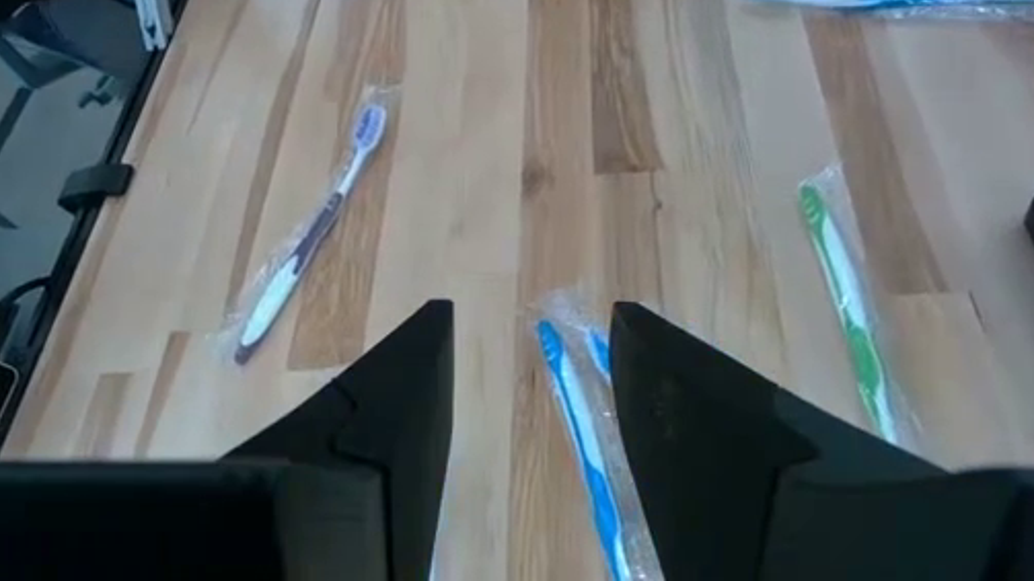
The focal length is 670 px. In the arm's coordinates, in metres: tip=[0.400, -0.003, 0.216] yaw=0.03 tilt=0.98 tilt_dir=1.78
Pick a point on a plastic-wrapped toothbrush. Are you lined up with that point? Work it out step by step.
Plastic-wrapped toothbrush: at (958, 3)
Where the gripper would land, going straight down: (626, 539)
Error right in the picture: about 0.227 m
Error up in the picture: about 0.276 m
Picture right, in the arm's axes = (cos(yaw), sin(yaw)) = (cos(0.03), sin(0.03)) = (1.000, 0.030)
Picture up, in the arm's axes = (-sin(yaw), cos(yaw)) = (-0.030, 1.000)
Move = error right * picture right + error up * picture up = 0.227 * (1.000, 0.030) + 0.276 * (-0.030, 1.000) = (0.219, 0.283) m
New position = tip + move = (0.400, -0.003) + (0.219, 0.283) = (0.619, 0.280) m
Length of the move = sqrt(0.219^2 + 0.283^2) = 0.358 m
Lined up (within 0.02 m)? 0.358 >= 0.02, so no
